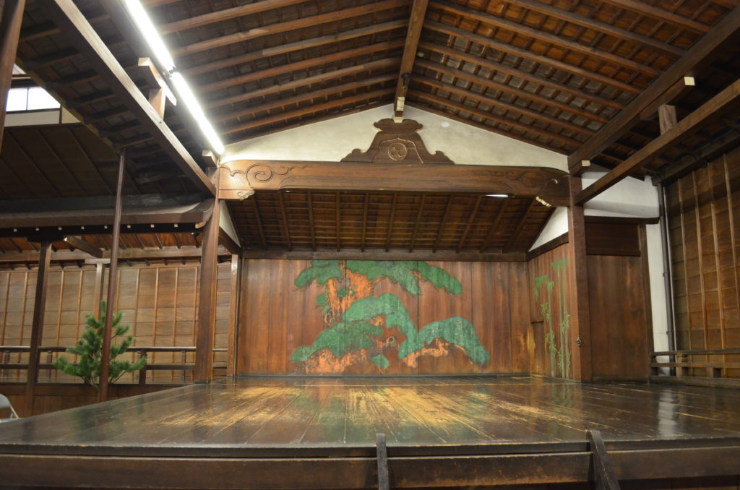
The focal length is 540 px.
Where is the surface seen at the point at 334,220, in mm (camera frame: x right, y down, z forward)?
(-633, -438, 9844)

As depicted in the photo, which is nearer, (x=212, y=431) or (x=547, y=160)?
(x=212, y=431)

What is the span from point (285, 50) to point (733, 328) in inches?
259

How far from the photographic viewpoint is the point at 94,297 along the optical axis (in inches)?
472

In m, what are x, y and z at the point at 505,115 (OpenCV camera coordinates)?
(2.10, -1.99, 8.42)

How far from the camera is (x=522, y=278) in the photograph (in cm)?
1071

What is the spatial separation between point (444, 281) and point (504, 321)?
140cm

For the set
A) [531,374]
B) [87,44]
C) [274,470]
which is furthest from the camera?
[531,374]

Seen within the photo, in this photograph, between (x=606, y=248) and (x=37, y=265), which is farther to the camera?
(x=37, y=265)

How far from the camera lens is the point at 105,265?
12.0 m

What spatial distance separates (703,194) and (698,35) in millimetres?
2908

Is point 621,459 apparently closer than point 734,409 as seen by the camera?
Yes

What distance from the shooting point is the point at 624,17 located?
18.5 ft

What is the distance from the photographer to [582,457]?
2.99 m

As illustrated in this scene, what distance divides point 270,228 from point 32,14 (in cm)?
573

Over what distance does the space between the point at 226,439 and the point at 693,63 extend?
5650mm

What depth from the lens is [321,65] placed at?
7.22 m

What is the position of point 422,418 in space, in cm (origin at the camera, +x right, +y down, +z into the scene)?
(38, 126, 398)

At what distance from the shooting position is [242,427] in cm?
348

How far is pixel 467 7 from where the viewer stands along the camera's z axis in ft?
20.3

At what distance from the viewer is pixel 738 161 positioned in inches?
274

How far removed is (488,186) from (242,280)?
16.2 ft

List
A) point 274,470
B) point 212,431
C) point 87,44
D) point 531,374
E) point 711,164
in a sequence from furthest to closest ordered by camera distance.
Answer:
point 531,374 → point 711,164 → point 87,44 → point 212,431 → point 274,470
